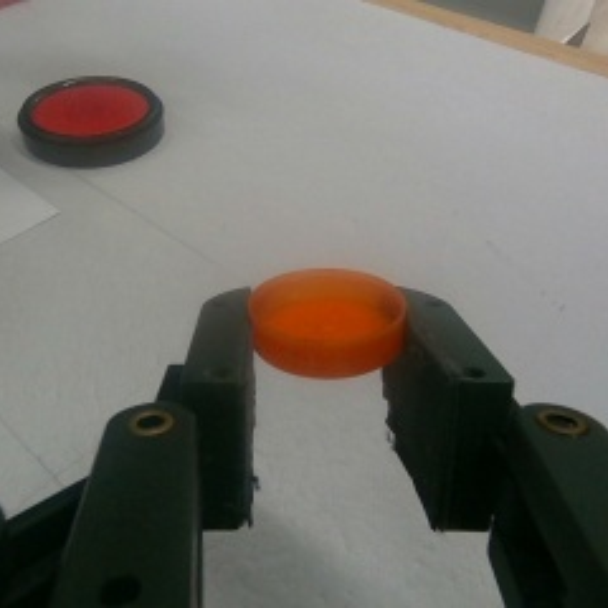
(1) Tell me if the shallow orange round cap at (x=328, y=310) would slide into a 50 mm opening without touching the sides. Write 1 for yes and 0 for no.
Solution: 1
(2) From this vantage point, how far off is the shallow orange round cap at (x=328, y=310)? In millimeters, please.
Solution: 91 mm
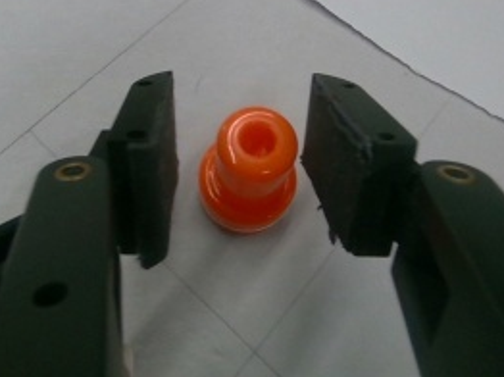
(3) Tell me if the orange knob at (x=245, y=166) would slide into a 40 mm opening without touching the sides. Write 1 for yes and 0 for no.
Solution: 1
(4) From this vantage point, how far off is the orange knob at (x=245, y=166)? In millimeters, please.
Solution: 92 mm
